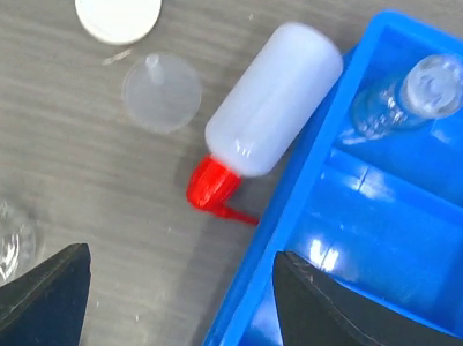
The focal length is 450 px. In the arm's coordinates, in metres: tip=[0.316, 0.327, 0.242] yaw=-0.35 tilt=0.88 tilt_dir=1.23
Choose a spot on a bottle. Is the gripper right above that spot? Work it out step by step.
Bottle: at (292, 74)
Spot straight below the gripper: (188, 230)
Offset right in the picture ≈ 0.072 m
Offset up in the picture ≈ 0.111 m
Picture right, in the arm's axes = (cos(yaw), sin(yaw)) = (cos(-0.35), sin(-0.35)) = (0.939, -0.343)
Picture up, in the arm's axes = (-sin(yaw), cos(yaw)) = (0.343, 0.939)
Move = offset right × picture right + offset up × picture up = 0.072 × (0.939, -0.343) + 0.111 × (0.343, 0.939) = (0.106, 0.080) m
Goal = tip + move = (0.316, 0.327) + (0.106, 0.080) = (0.422, 0.407) m
Distance to move = √(0.106² + 0.080²) = 0.133 m
Lined up (within 0.02 m)? 0.133 ≥ 0.02, so no
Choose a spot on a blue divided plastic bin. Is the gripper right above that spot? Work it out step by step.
Blue divided plastic bin: at (428, 219)
Spot straight below the gripper: (188, 230)
Offset right in the picture ≈ 0.196 m
Offset up in the picture ≈ 0.010 m
Picture right, in the arm's axes = (cos(yaw), sin(yaw)) = (cos(-0.35), sin(-0.35)) = (0.939, -0.343)
Picture up, in the arm's axes = (-sin(yaw), cos(yaw)) = (0.343, 0.939)
Move = offset right × picture right + offset up × picture up = 0.196 × (0.939, -0.343) + 0.010 × (0.343, 0.939) = (0.187, -0.058) m
Goal = tip + move = (0.316, 0.327) + (0.187, -0.058) = (0.503, 0.269) m
Distance to move = √(0.187² + (-0.058)²) = 0.196 m
Lined up (within 0.02 m)? 0.196 ≥ 0.02, so no
